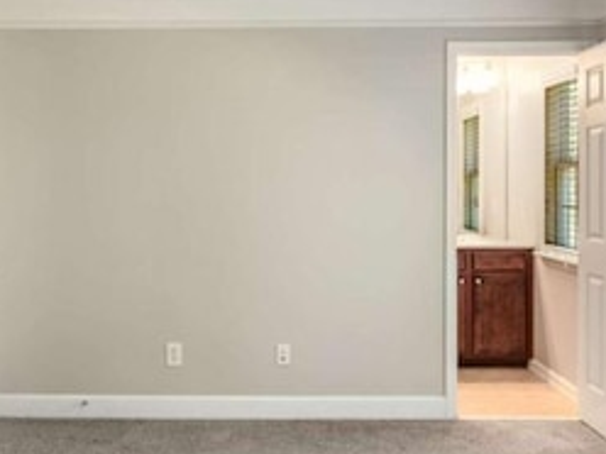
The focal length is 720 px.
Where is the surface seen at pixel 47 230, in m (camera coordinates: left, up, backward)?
(1.50, -0.02, -4.16)

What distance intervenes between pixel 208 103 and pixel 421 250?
1.50m

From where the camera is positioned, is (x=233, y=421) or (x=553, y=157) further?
(x=553, y=157)

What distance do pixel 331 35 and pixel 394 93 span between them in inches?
19.7

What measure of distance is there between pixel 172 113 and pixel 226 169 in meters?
0.45

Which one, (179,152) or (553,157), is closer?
(179,152)

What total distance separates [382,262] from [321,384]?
80 centimetres

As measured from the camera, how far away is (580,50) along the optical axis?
13.7 ft

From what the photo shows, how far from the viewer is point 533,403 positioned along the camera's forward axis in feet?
15.2

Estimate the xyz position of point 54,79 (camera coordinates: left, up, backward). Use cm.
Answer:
(146, 87, -411)

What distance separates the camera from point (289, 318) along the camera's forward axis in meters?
4.24

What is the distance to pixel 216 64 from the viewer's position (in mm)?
4139

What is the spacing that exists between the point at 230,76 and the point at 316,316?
4.86ft

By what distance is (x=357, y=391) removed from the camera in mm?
4269

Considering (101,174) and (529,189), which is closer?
(101,174)

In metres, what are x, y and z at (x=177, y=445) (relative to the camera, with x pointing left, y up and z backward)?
(0.66, -1.13, -3.77)

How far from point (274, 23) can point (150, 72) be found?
777mm

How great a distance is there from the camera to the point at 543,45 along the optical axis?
4.20 m

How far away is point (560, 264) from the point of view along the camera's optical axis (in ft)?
16.4

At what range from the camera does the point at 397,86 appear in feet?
13.7

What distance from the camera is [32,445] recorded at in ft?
12.2
